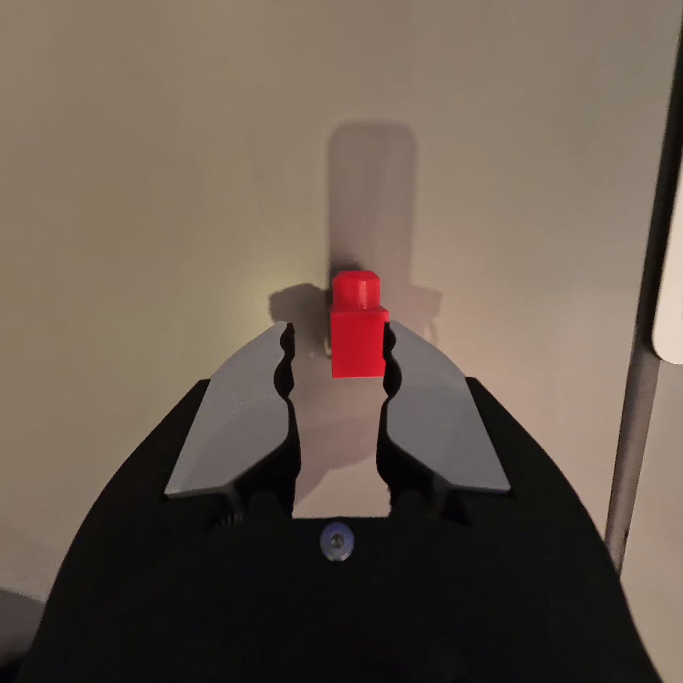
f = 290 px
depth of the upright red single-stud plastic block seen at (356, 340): 15.5 centimetres
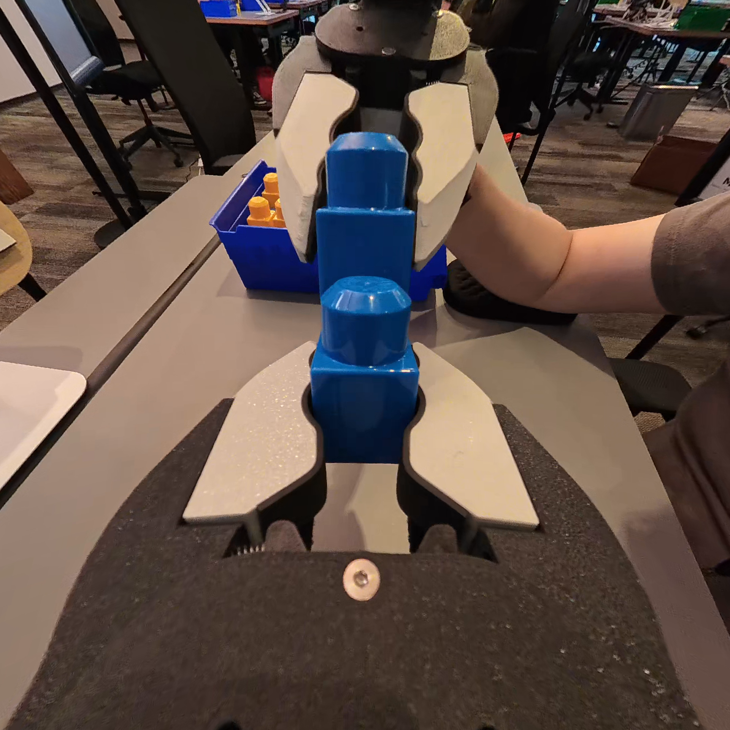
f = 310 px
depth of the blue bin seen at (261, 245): 37.7 centimetres
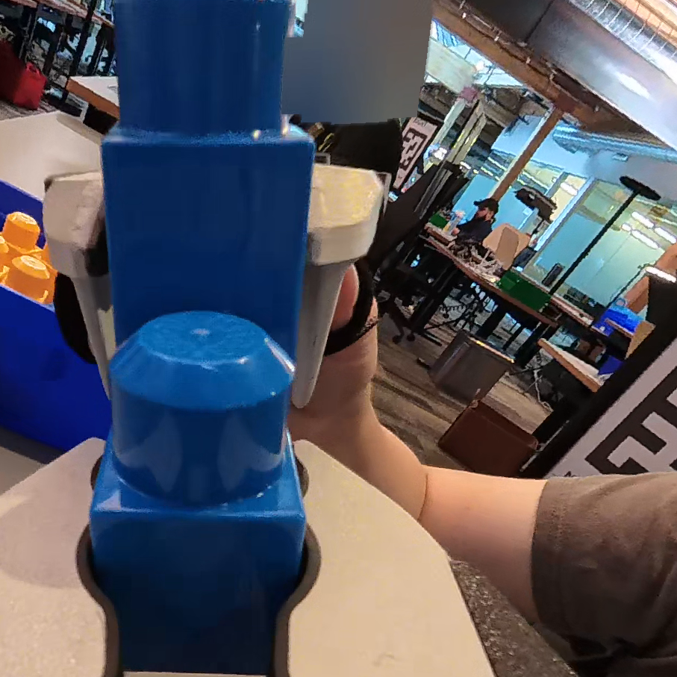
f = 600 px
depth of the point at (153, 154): 8.7 centimetres
